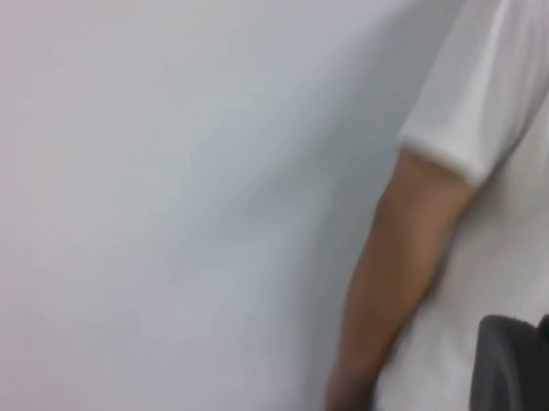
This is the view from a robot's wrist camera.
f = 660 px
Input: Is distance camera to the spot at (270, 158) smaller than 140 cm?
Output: Yep
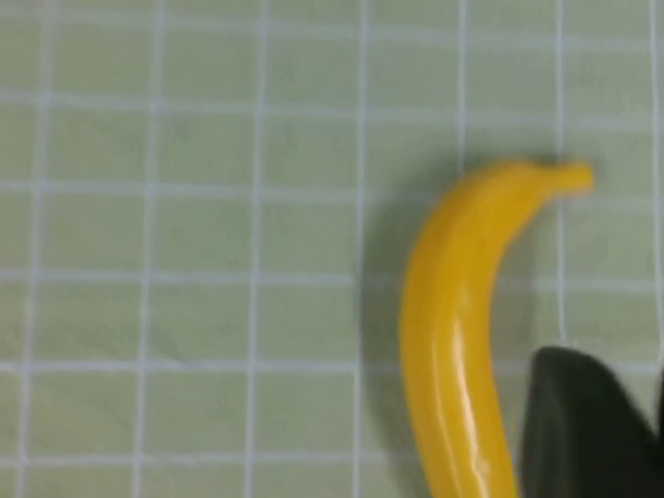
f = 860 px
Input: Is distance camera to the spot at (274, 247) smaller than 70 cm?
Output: Yep
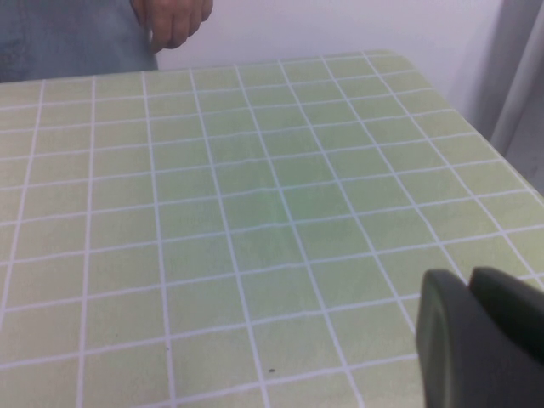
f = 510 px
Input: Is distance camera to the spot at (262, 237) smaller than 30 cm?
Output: Nope
